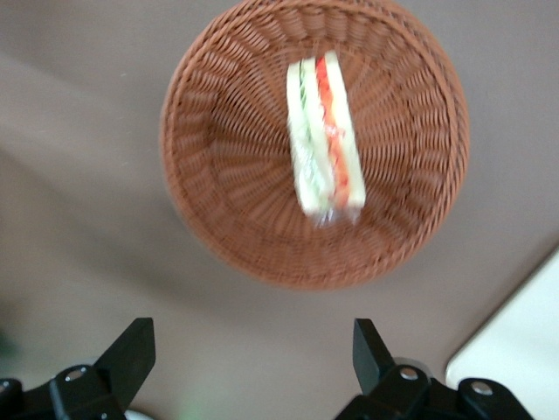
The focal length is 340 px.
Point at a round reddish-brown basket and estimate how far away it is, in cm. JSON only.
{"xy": [210, 157], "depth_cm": 38.1}
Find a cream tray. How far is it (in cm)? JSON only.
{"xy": [515, 359], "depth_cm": 44.7}
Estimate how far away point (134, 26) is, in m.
0.346
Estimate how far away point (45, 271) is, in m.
0.476
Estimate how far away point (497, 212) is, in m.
0.380
